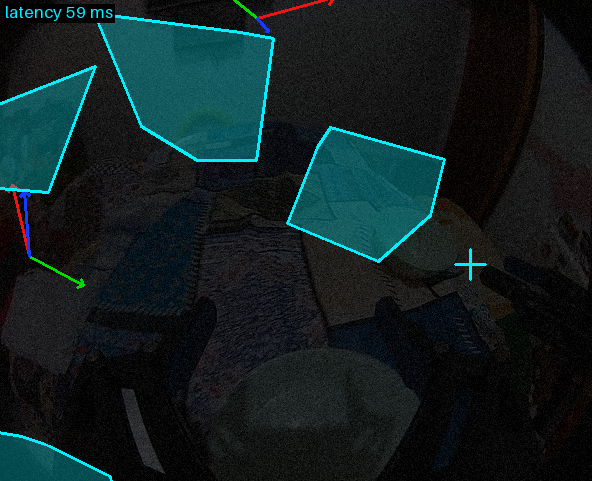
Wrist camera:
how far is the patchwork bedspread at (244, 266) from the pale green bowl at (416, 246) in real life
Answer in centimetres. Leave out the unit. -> 28.0
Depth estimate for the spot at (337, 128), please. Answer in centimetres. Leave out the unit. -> 152.5
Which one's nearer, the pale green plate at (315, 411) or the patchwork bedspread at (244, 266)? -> pale green plate
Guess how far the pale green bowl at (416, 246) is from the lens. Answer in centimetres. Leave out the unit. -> 35.0
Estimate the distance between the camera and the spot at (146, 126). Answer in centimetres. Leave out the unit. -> 107.1
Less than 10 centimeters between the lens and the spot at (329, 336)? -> Nope.
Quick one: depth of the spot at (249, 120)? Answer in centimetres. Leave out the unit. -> 130.4
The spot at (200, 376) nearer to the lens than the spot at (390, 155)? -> Yep.
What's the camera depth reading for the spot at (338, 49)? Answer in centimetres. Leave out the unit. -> 107.6
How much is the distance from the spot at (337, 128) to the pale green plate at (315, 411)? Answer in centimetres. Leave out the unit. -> 169.6
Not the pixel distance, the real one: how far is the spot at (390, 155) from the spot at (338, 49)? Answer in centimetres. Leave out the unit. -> 105.7
